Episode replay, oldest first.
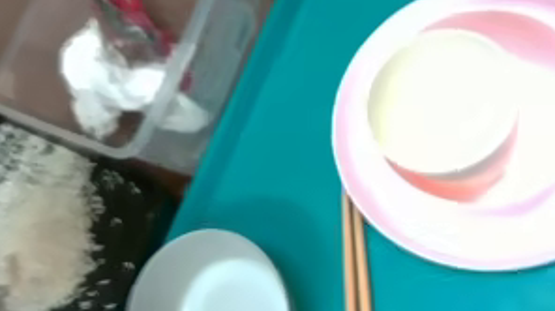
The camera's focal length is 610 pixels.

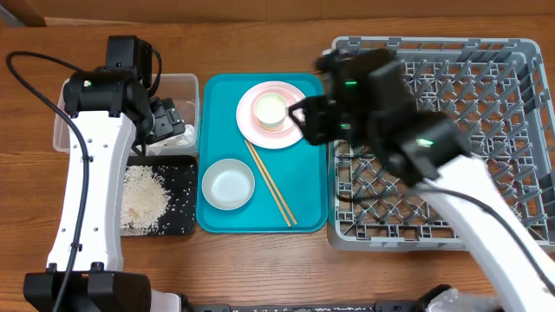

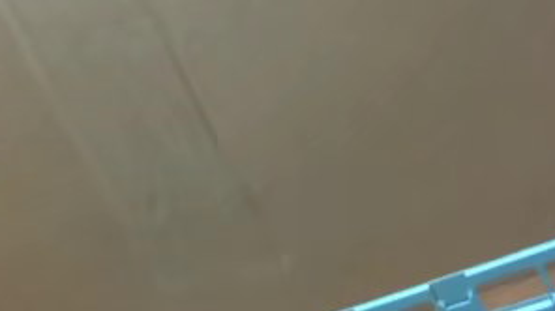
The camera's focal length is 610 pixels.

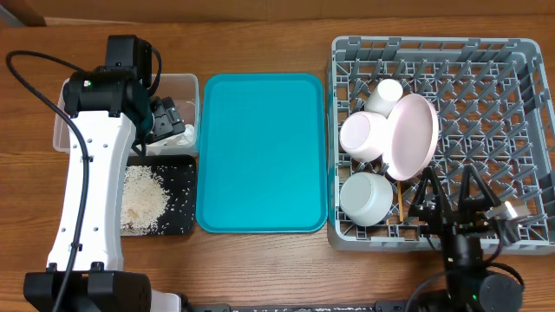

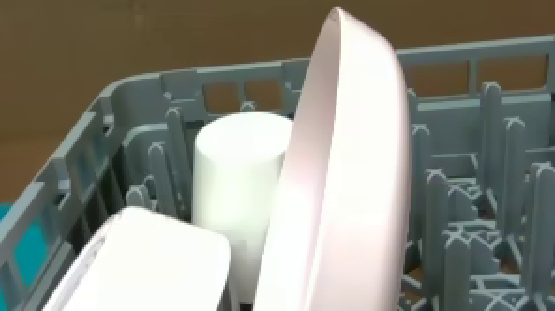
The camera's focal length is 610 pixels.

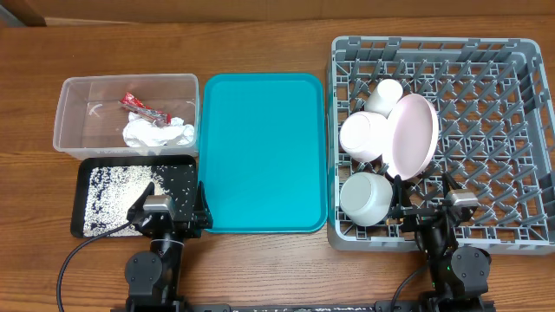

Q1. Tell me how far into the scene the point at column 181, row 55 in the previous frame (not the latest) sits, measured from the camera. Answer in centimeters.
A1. Approx. 59.4 centimeters.

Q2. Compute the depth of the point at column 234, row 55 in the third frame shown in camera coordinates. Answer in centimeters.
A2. Approx. 60.5 centimeters.

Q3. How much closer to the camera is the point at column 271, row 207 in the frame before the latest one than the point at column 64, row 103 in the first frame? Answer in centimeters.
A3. 26.2 centimeters.

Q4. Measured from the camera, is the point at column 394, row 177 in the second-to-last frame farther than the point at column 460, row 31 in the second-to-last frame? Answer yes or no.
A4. No.

